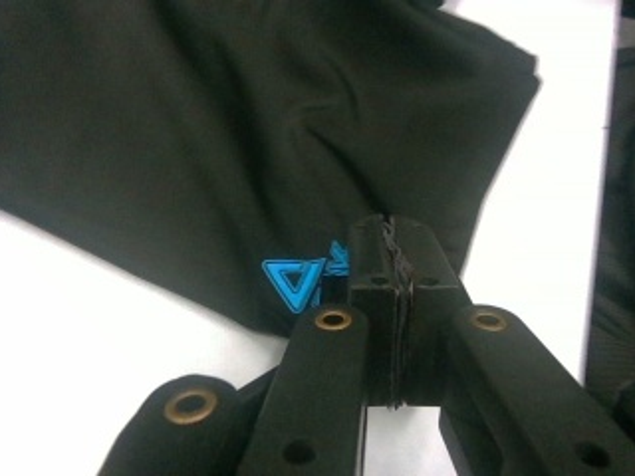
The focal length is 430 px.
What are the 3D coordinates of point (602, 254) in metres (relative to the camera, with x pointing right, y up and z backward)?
(0.137, -0.008, -0.197)

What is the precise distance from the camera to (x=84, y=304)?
0.504 feet

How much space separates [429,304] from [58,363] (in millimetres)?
124

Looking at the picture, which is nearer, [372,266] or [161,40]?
[372,266]

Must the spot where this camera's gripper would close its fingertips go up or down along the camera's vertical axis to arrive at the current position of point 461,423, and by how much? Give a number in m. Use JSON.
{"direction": "down", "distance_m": 0.022}

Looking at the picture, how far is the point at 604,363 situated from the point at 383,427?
0.370 feet

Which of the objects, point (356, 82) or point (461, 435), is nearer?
point (461, 435)

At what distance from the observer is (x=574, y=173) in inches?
7.07

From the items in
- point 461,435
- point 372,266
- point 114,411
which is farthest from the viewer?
point 114,411

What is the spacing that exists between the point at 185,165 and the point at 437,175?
98 mm

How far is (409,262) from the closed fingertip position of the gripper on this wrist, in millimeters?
23

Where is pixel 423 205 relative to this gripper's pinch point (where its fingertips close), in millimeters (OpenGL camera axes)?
(24, 20, -49)

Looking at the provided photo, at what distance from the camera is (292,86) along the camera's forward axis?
18.2 centimetres

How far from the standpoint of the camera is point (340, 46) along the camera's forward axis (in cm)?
19.3

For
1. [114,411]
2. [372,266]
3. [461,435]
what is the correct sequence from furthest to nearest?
[114,411], [372,266], [461,435]

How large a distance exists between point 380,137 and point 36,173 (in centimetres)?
13.2

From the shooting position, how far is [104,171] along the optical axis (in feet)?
0.55

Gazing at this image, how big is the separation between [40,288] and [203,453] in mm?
138

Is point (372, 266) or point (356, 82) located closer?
point (372, 266)

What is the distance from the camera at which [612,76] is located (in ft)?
0.90

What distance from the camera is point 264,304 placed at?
0.447ft

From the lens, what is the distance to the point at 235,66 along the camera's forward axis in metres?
0.18

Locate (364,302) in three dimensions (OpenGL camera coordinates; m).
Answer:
(0.009, -0.012, -0.081)

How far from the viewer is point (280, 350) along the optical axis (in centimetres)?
13.3

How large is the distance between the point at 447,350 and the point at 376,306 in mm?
15

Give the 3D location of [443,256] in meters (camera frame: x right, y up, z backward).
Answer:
(0.027, -0.004, -0.092)

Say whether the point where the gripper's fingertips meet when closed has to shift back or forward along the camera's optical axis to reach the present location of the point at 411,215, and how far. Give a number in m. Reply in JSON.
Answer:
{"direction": "forward", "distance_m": 0.047}
